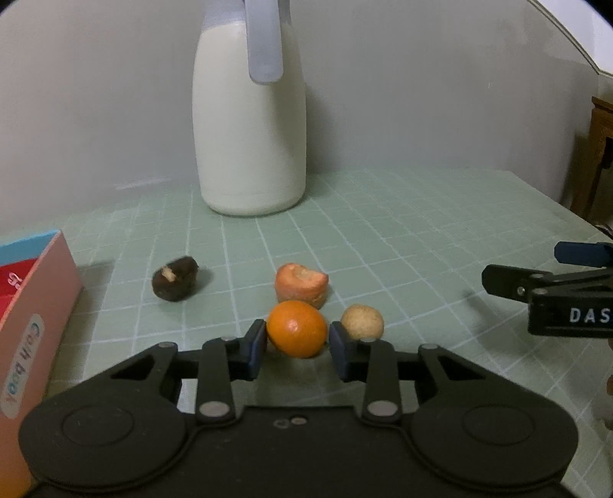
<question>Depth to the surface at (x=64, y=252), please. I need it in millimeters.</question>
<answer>178</answer>
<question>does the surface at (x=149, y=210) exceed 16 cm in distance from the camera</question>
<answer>yes</answer>
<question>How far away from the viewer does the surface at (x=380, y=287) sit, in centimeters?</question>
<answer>20.6</answer>
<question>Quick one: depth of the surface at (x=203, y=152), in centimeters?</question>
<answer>27.0</answer>
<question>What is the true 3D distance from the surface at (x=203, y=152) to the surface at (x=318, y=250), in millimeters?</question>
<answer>157</answer>
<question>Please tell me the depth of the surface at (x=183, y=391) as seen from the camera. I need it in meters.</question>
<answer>0.133</answer>
